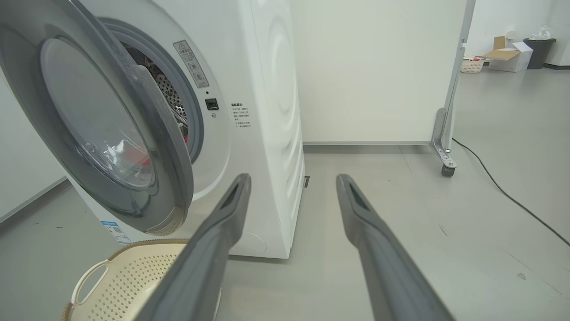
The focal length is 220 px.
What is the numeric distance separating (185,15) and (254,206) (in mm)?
366

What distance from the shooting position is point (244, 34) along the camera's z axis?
12.69 inches

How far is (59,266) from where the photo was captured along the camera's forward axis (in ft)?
2.284

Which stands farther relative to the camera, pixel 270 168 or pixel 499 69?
pixel 499 69

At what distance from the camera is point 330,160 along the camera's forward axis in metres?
1.046

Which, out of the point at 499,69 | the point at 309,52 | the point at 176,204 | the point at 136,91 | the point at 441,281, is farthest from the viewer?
the point at 499,69

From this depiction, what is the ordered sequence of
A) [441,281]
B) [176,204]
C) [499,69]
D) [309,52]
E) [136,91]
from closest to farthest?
[136,91]
[176,204]
[441,281]
[309,52]
[499,69]

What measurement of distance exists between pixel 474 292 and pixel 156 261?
2.553 feet

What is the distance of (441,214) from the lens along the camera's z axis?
67.9 cm

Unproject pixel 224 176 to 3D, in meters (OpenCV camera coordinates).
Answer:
(-0.128, -0.002, 0.470)

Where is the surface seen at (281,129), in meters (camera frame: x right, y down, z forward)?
(-0.007, -0.110, 0.507)

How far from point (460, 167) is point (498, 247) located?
15.94 inches

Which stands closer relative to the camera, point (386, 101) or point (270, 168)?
point (270, 168)

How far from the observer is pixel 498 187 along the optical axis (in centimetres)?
73.9

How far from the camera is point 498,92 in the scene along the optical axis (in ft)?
5.134

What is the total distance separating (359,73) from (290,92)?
383mm

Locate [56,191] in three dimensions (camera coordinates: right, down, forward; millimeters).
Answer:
(-1192, 78, 1101)

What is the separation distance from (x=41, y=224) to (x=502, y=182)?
185.1 centimetres

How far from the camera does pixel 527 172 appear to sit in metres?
0.777

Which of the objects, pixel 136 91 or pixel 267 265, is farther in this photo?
pixel 267 265

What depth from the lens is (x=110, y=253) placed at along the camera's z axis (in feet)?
2.377

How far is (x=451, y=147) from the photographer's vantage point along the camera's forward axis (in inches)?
39.27

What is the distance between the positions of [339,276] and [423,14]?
2.752ft
